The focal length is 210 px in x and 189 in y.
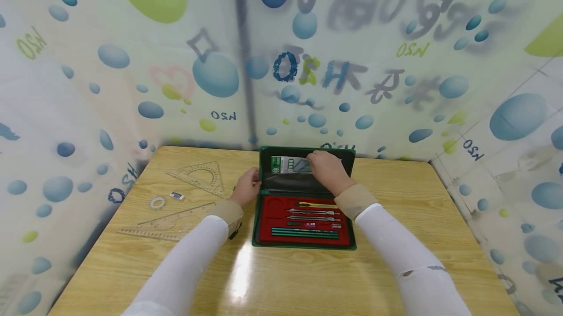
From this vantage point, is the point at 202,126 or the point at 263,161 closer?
the point at 263,161

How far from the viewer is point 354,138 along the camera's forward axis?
722 millimetres

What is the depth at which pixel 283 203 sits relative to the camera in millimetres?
603

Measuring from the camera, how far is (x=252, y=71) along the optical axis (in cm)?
53.6

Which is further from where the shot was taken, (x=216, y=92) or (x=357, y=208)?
(x=216, y=92)

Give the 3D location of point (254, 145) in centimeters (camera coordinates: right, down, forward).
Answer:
(-11.4, -4.9, 74.8)

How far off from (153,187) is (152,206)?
3.01 inches

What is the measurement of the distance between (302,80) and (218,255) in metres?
0.550

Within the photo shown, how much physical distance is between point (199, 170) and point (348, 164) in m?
0.467

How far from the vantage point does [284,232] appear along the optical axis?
54.5 centimetres

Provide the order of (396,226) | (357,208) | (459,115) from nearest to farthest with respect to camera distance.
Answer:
1. (396,226)
2. (357,208)
3. (459,115)

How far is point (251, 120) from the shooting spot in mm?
659

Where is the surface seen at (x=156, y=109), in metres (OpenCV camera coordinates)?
(-0.395, -0.165, 0.640)

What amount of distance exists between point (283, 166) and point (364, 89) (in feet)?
1.077

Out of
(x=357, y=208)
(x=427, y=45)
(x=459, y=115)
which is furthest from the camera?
(x=459, y=115)

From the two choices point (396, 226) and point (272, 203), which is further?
point (272, 203)

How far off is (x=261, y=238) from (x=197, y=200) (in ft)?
0.748

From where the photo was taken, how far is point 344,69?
0.533 meters

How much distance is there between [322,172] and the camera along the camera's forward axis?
0.485 m

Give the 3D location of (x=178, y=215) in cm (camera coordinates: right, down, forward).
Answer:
(-29.4, 17.7, 57.4)

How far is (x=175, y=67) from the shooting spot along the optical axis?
0.535m

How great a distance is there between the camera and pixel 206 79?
21.89 inches

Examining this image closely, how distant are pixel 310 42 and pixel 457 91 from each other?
40.7 cm
